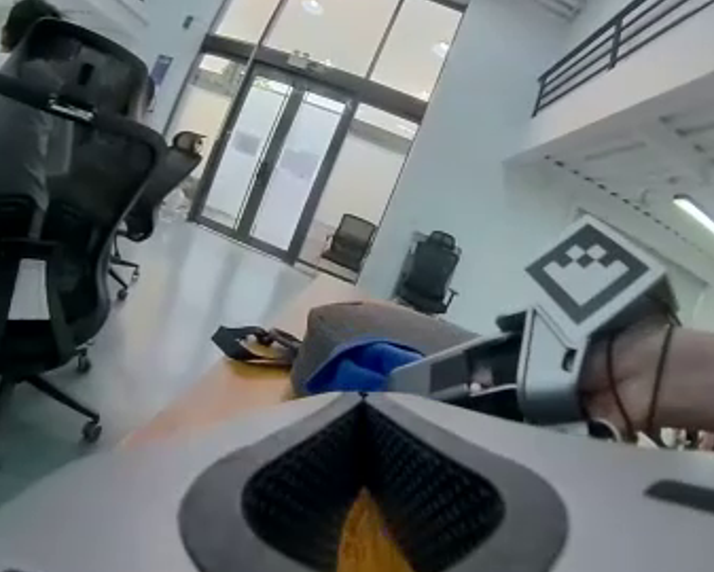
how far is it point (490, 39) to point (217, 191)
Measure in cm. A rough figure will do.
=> approximately 441 cm
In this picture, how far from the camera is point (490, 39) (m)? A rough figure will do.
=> approximately 3.37 m
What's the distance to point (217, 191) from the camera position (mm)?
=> approximately 4177 mm
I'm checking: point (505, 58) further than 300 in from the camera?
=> no
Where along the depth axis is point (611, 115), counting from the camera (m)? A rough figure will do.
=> approximately 1.78 m
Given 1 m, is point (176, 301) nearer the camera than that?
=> no
